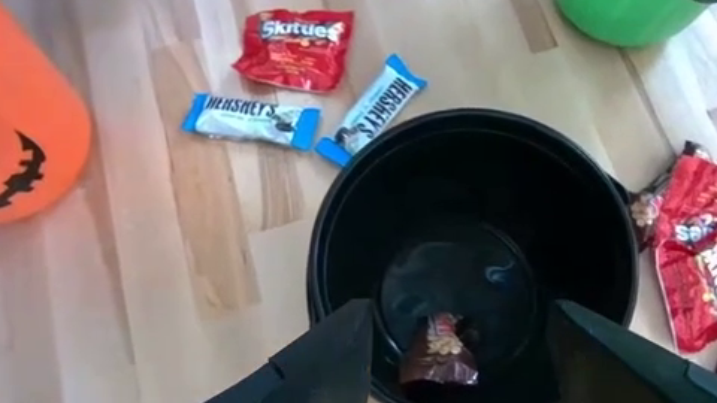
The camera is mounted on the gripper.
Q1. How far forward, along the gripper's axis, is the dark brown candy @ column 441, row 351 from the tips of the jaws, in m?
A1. approximately 0.119 m

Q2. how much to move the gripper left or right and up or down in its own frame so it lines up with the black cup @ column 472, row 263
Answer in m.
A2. 0.019 m to the right; 0.073 m down

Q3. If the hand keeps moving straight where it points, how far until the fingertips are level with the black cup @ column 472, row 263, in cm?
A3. approximately 21.0 cm

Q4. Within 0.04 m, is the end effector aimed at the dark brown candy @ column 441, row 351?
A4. no

